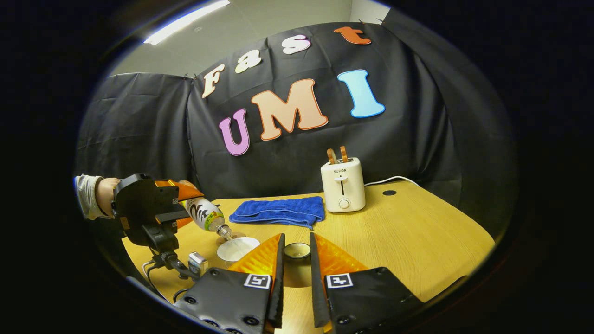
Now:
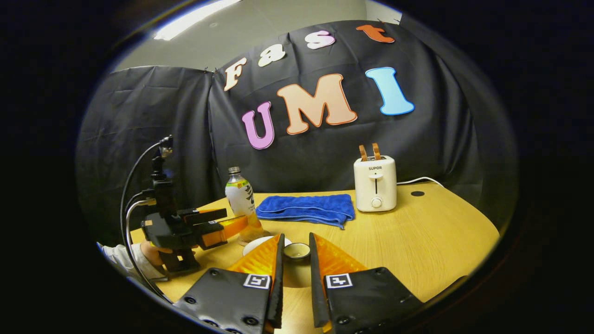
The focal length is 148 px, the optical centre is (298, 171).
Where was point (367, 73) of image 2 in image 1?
[339, 77]
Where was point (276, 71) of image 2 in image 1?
[251, 77]
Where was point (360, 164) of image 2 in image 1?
[326, 167]
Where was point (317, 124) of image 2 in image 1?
[290, 129]
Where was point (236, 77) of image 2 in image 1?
[214, 83]
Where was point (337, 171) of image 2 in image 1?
[309, 174]
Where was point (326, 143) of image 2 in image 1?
[299, 148]
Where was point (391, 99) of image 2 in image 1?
[362, 101]
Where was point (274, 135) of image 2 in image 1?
[249, 141]
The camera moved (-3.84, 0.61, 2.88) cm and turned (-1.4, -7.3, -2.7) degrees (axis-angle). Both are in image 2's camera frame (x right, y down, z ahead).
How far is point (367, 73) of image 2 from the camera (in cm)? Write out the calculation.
Same point in image 1: (339, 77)
Lens distortion: too large to triangulate
Depth by eye ≈ 56.4 cm
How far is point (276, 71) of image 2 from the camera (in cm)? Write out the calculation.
Same point in image 1: (251, 77)
Lens distortion: too large to triangulate
Depth by eye ≈ 87.8 cm
